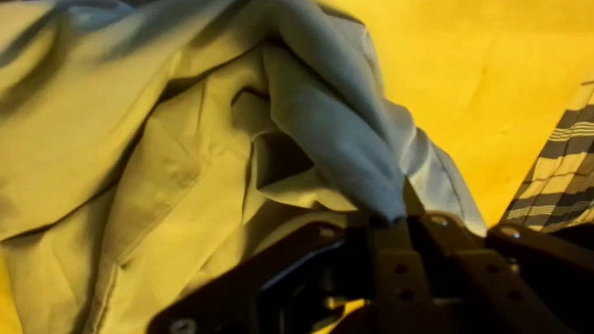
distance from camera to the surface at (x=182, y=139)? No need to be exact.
0.22 meters
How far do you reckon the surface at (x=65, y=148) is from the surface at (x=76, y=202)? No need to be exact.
0.04 meters
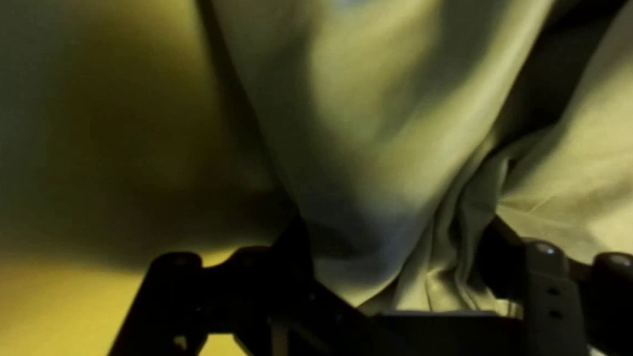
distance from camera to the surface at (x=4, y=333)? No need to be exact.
0.13 meters
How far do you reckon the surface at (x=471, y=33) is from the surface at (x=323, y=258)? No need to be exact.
0.09 meters
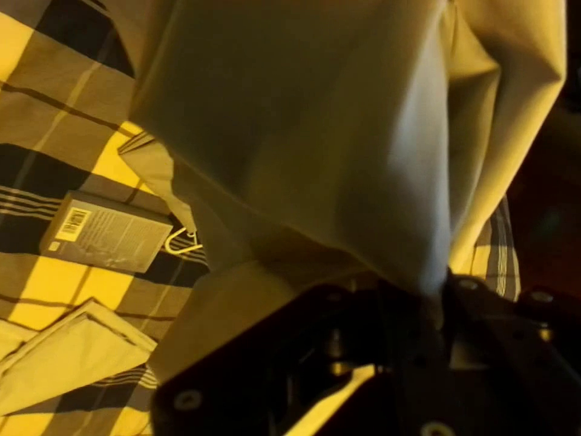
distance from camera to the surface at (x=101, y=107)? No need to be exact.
0.65 meters
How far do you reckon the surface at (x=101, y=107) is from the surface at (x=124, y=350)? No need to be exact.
0.48 meters
